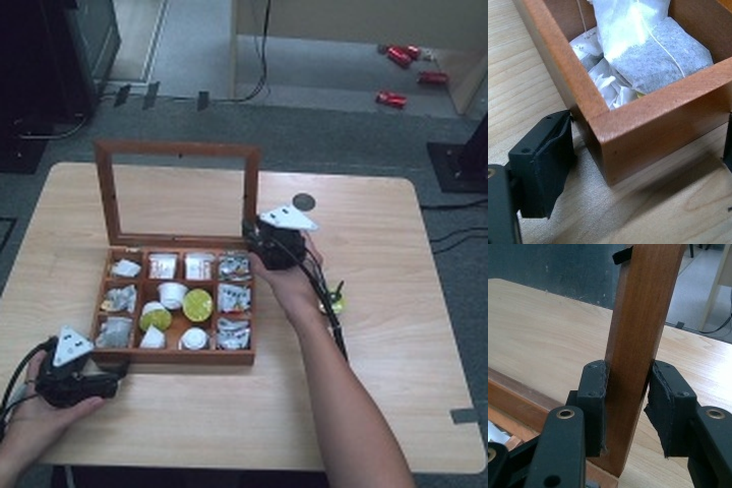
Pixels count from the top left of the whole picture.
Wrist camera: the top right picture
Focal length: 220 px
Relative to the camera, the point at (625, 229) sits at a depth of 90 mm.
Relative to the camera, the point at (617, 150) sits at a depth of 64 mm.
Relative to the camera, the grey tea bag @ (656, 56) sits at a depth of 98 mm.
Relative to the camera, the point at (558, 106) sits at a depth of 119 mm.
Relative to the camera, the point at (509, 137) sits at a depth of 112 mm.
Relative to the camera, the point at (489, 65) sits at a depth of 134 mm.
